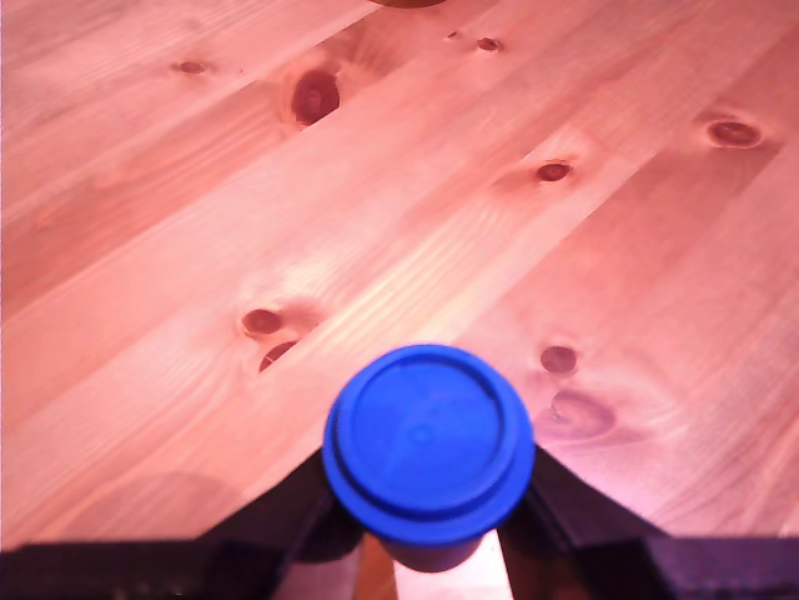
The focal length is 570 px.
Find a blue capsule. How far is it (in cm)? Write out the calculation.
Pixel: (428, 448)
Edges: (323, 445), (533, 445)
Apparent size = 533 − 323 = 210 px
Real size ≈ 3.2 cm
Depth = focal length × real size / apparent size = 570 × 3.2 / 210 = 8.7 cm
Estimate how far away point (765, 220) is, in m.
0.277
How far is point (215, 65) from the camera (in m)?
0.319
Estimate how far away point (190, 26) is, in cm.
33.4
